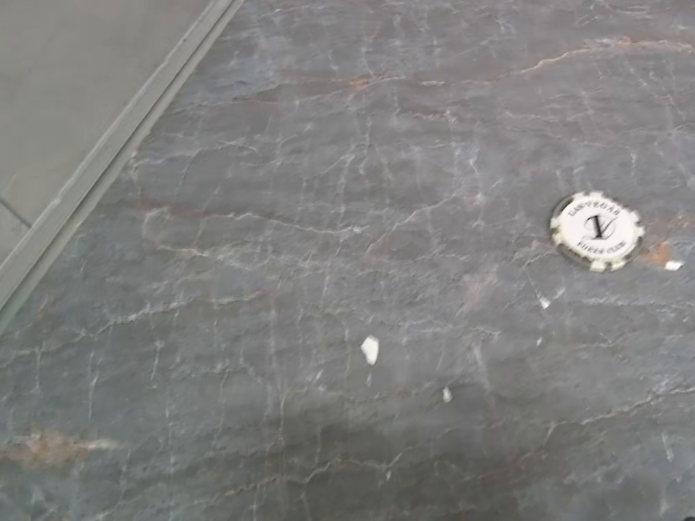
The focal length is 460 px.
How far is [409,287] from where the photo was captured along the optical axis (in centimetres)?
19.0

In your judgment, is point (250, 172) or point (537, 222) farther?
point (250, 172)

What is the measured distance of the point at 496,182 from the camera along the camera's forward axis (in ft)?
0.701

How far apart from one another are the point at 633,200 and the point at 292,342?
0.162 meters

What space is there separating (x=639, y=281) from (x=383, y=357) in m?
0.109

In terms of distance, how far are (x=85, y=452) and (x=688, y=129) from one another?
0.292m

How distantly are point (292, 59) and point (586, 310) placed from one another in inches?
8.76

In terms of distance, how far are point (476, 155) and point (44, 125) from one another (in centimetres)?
26.1

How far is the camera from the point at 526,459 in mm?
143

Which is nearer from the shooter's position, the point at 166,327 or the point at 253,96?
the point at 166,327

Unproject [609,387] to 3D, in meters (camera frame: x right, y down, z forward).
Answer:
(0.095, 0.043, 0.149)

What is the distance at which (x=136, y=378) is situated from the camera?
193mm

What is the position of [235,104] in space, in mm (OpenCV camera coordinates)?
(-57, -80, 281)

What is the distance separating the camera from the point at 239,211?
0.765 feet

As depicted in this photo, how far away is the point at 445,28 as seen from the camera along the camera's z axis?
292 mm

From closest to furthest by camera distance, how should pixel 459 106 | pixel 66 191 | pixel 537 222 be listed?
pixel 537 222 → pixel 459 106 → pixel 66 191

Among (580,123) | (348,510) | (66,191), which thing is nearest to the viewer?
(348,510)

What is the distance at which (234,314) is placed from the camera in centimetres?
20.0

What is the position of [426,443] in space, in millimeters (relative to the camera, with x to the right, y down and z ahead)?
(28, 59, 153)

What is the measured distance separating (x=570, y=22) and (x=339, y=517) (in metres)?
0.290

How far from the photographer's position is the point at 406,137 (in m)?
0.243

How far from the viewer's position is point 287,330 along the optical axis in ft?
0.627

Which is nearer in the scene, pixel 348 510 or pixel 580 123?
pixel 348 510
